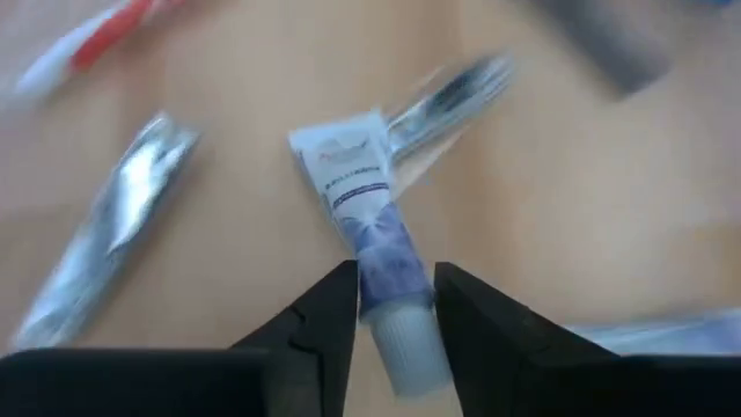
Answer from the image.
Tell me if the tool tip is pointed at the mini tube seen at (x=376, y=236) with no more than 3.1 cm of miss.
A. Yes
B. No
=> A
